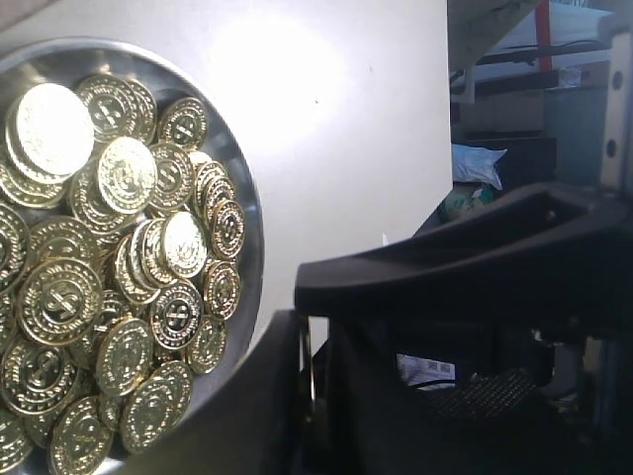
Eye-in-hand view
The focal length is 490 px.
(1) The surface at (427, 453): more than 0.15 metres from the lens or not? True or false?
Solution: False.
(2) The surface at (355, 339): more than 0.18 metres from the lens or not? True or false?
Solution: False.
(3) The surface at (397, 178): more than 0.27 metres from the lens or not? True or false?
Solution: True.
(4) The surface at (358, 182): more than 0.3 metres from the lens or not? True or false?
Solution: True.
